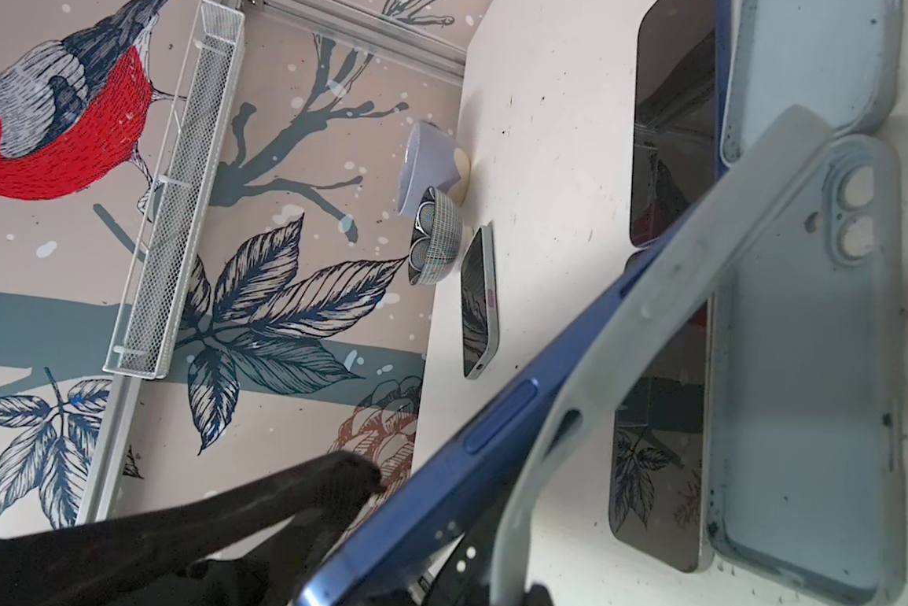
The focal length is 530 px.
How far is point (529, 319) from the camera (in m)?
0.446
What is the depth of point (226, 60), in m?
0.701
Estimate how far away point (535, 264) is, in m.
0.452
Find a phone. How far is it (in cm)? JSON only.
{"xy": [479, 281], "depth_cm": 55.1}
